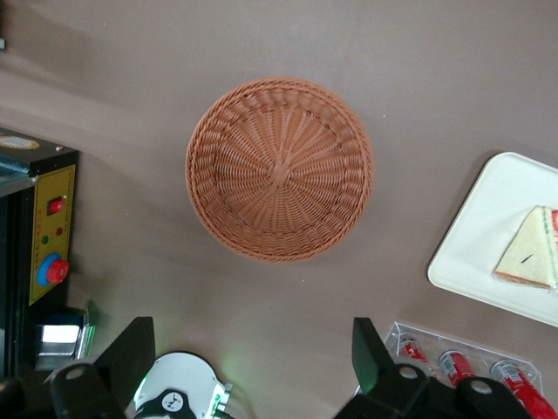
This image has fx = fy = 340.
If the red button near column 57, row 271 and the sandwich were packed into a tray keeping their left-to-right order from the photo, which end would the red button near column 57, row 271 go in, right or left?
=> left
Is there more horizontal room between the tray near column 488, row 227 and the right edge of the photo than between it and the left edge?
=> no
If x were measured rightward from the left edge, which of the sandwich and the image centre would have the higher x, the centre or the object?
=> the object
